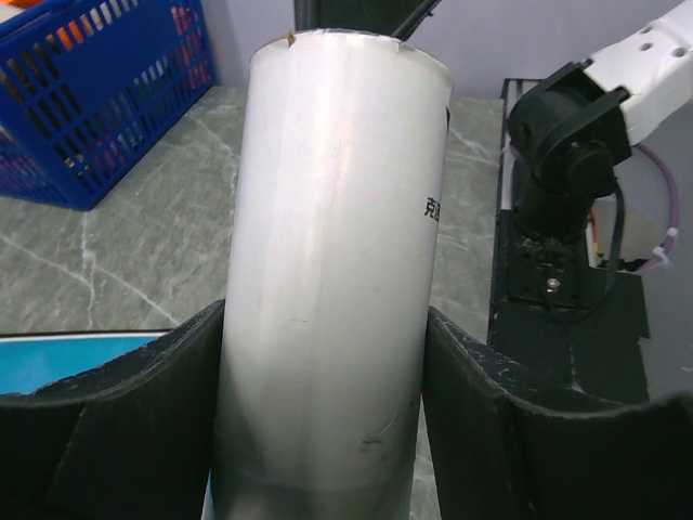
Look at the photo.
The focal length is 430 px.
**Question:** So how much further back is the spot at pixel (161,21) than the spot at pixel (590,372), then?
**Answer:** 22.2 centimeters

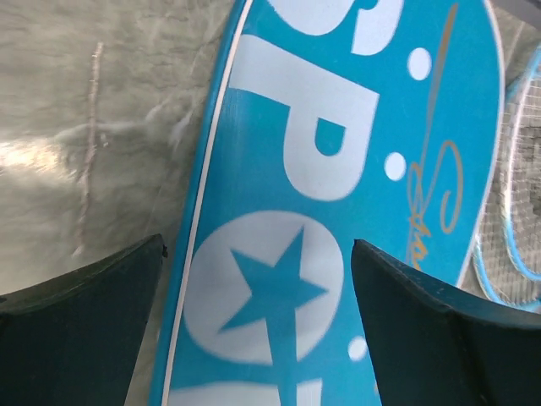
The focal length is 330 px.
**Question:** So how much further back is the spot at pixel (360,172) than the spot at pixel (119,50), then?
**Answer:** 4.9 centimeters

